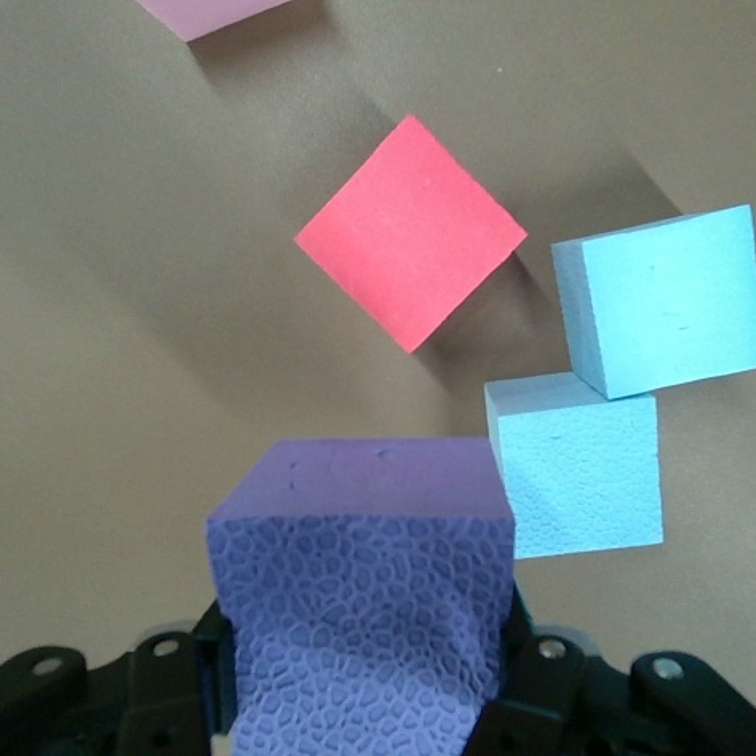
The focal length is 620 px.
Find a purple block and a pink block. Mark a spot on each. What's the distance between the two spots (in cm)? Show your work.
Purple block: at (362, 555), depth ≈ 12.3 cm
Pink block: at (411, 235), depth ≈ 22.4 cm
Difference in the image plane ≈ 8.7 cm
Depth difference = 22.4 - 12.3 = 10.1 cm
Straight-line distance = sqrt(difference in the image plane^2 + depth difference^2) = sqrt(8.7^2 + 10.1^2) = 13.3 cm
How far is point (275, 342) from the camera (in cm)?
29.3
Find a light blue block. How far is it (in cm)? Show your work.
Pixel: (662, 309)
Edges: (649, 225), (680, 382)
Size in the image = sqrt((680 - 649)^2 + (382 - 225)^2) = 160 px
True size ≈ 5.9 cm
Distance from the camera = focal length * true size / size in the image = 620 * 5.9 / 160 = 22.9 cm
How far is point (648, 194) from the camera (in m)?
0.275
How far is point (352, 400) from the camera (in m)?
0.297
